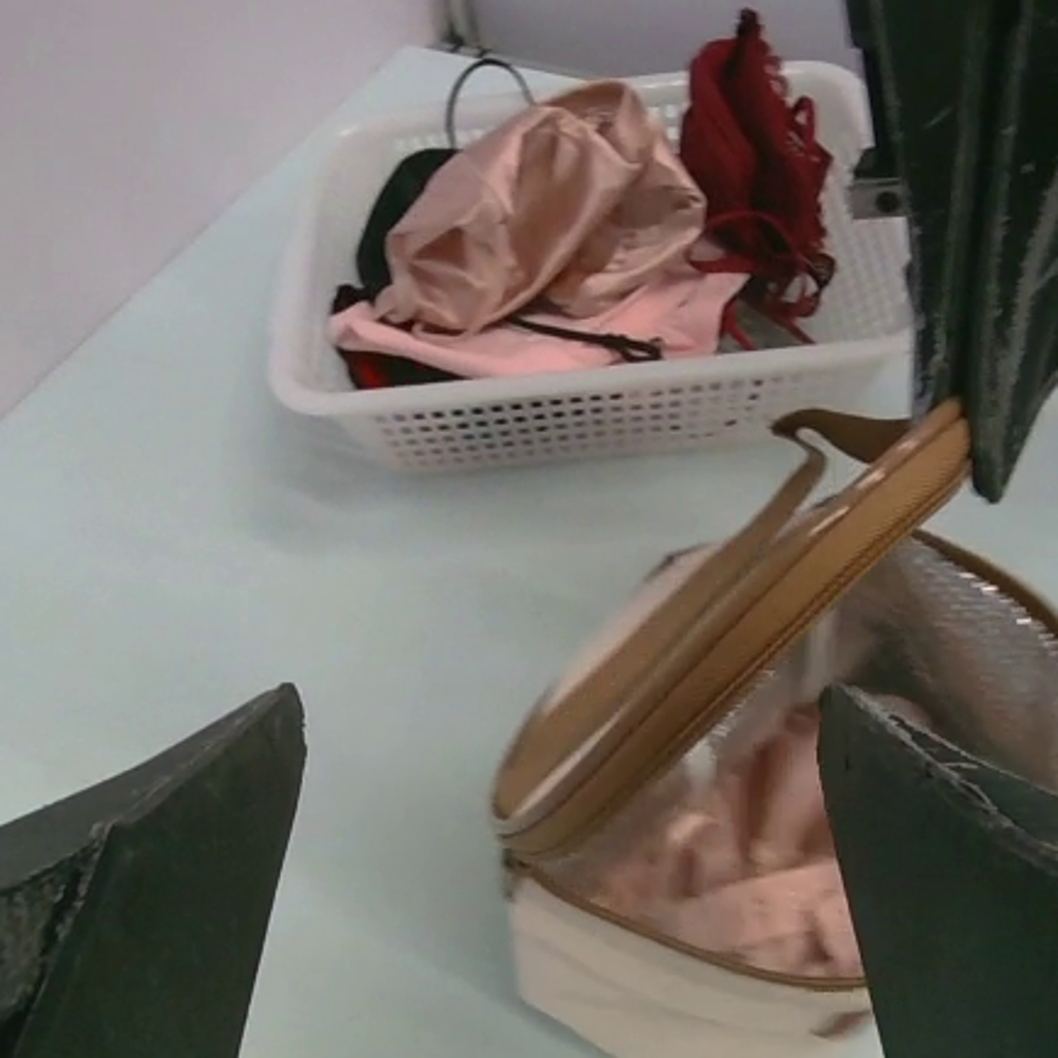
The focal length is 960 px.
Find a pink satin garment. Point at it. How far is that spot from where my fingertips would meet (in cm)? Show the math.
Where the fingertips would meet: pixel (557, 706), depth: about 14.9 cm
Pink satin garment: pixel (569, 205), depth: about 51.6 cm
Forward = object depth - fingertip depth = 51.6 - 14.9 = 36.7 cm
Right of the fingertips: about 0.2 cm
Down from the fingertips: about -22.8 cm
Total distance = sqrt(forward^2 + right^2 + down^2) = sqrt(36.7^2 + 0.2^2 + (-22.8)^2) = 43.2 cm
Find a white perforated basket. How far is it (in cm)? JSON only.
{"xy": [693, 401], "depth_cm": 50.7}
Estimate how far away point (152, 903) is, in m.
0.094
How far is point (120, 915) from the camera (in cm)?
8.7
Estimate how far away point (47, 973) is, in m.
0.075
